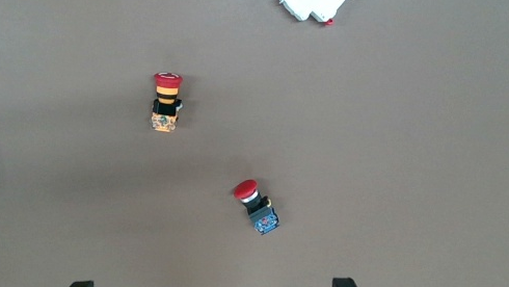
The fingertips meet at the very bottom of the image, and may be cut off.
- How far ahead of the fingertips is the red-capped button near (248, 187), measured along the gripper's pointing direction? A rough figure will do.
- The red-capped button near (248, 187) is 42 centimetres ahead.
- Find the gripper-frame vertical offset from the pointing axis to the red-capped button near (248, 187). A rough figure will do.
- Move the gripper 6 centimetres down.
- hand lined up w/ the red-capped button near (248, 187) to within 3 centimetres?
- No
